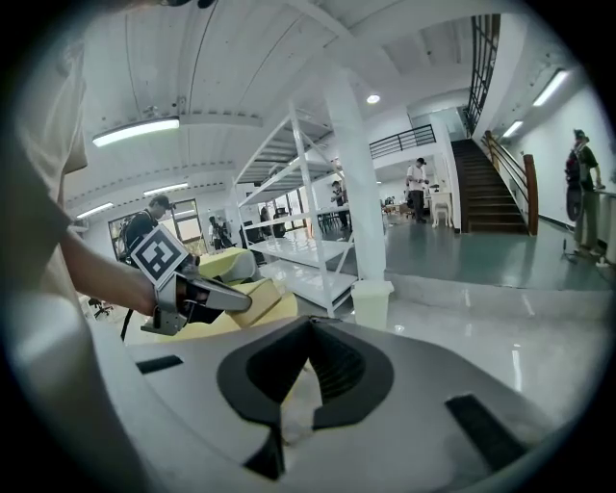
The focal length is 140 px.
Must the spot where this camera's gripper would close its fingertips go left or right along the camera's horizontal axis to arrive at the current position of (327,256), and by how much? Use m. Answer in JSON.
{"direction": "right", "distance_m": 0.188}

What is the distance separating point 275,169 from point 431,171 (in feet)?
22.933

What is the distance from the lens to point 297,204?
7473 mm

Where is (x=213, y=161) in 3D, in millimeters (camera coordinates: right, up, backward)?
(-2524, 2143, -3173)

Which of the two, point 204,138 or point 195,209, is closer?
point 204,138

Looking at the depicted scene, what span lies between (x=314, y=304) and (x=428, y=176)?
23.687 ft

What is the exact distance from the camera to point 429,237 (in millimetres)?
2126

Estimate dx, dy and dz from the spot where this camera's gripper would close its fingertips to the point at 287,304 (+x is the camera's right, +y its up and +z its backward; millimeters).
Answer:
(-73, -188, -423)

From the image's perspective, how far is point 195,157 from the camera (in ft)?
8.707

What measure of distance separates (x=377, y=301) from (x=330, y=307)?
47.4cm

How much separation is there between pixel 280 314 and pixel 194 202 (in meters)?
5.519

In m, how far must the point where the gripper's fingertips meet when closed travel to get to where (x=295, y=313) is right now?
0.415

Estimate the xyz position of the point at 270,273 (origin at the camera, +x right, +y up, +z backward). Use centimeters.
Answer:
(-65.0, -55.8, -246.0)

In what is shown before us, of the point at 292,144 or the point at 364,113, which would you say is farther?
the point at 364,113

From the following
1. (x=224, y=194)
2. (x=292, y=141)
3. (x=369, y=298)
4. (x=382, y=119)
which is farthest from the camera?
(x=382, y=119)

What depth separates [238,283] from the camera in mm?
1413

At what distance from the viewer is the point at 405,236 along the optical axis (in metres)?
2.533

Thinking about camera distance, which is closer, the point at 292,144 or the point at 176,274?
the point at 176,274

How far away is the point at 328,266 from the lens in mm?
2127

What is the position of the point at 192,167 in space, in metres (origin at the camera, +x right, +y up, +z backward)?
(-3.037, 1.975, -2.990)

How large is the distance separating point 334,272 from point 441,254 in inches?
56.65

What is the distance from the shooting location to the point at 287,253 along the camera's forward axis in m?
1.697

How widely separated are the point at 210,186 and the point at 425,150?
860.5 centimetres

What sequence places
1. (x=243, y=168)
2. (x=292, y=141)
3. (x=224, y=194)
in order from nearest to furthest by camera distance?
(x=292, y=141) < (x=243, y=168) < (x=224, y=194)

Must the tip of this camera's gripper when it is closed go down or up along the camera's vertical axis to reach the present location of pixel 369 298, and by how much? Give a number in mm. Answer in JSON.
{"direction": "down", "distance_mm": 368}

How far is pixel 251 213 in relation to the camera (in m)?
5.708

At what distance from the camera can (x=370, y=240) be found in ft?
4.381
